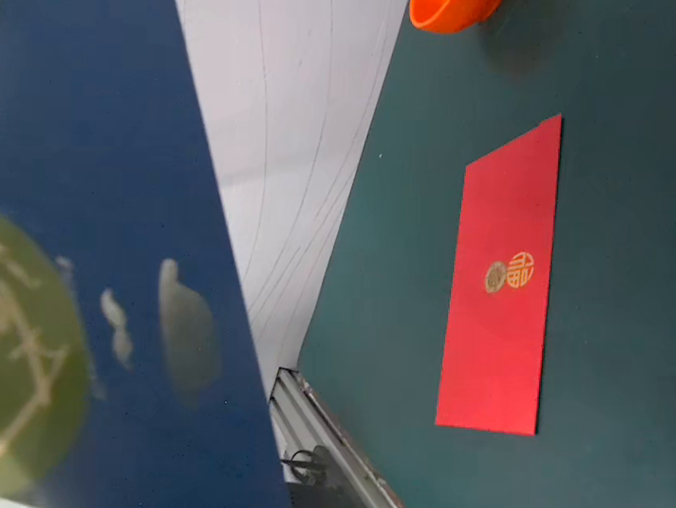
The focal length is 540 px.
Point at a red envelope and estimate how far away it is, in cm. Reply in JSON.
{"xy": [498, 313], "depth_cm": 39.9}
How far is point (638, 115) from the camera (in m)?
0.33
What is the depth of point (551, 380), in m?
0.34
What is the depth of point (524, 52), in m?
0.45
